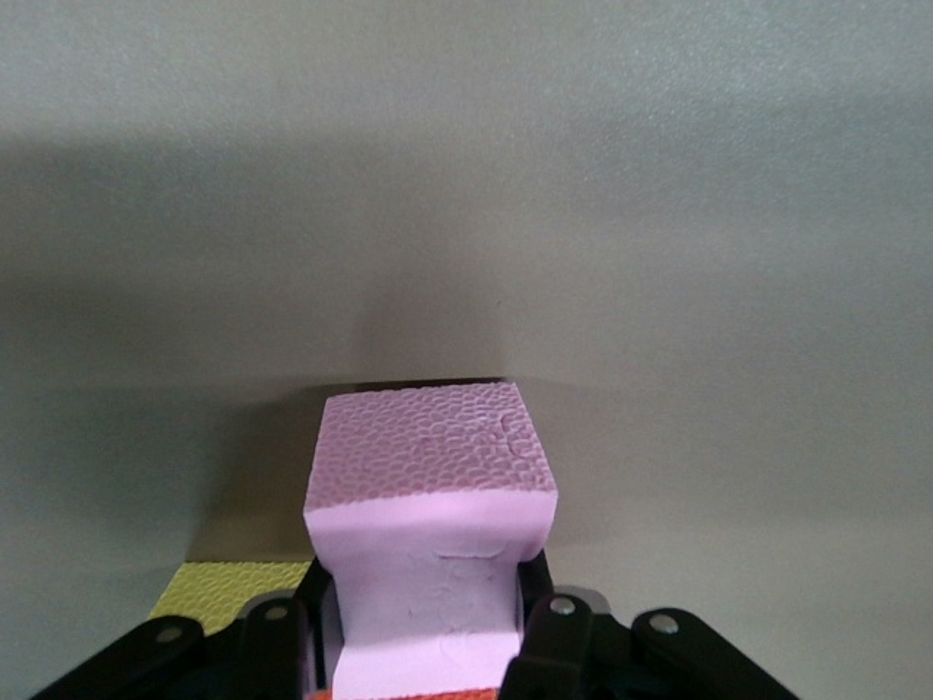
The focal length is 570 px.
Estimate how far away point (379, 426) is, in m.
0.154
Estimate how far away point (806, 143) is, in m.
0.162
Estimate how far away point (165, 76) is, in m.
0.155
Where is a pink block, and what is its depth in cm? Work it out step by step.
Position in the image: (432, 492)
Endpoints: (315, 550), (549, 531)
Span in the image = √((549 - 315)² + (550 - 531)²) = 235 px
Actual span ≈ 5.4 cm
Distance = focal length × actual span / span in the image = 570 × 5.4 / 235 = 13.1 cm
